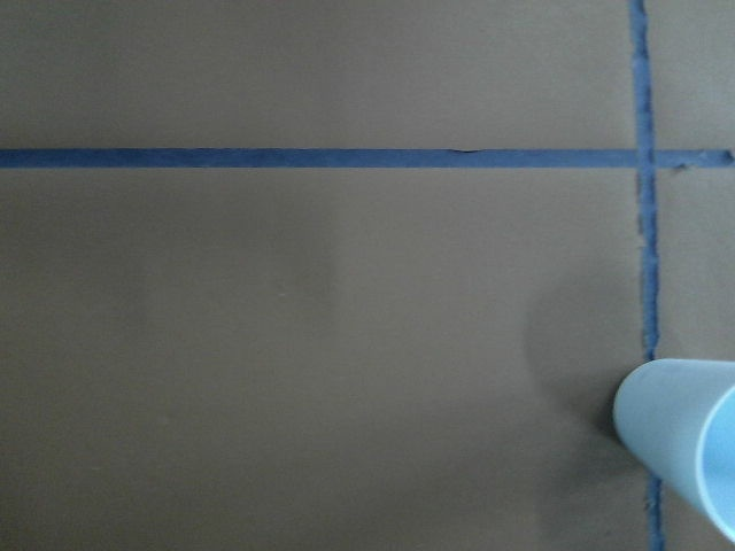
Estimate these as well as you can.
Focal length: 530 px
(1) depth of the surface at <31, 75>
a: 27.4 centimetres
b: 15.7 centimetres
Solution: a
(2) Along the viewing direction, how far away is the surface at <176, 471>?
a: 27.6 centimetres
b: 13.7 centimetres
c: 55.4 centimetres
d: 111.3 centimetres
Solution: a
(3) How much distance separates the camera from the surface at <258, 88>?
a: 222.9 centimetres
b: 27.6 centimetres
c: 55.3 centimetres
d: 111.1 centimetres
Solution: b
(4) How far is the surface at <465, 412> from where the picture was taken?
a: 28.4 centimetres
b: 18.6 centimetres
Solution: a
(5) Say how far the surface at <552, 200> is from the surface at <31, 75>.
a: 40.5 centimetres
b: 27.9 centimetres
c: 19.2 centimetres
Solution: b
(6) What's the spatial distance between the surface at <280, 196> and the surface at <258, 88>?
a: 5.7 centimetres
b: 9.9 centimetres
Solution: a
